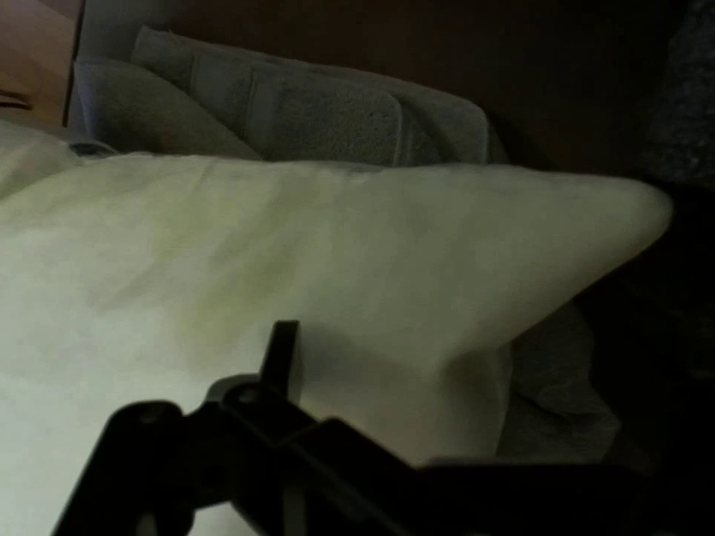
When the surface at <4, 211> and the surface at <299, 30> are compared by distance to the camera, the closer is the surface at <4, 211>.
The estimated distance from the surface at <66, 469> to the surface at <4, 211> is 11.4 cm.
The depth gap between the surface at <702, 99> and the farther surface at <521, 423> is 14.4 cm.
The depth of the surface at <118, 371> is 17.9 cm.
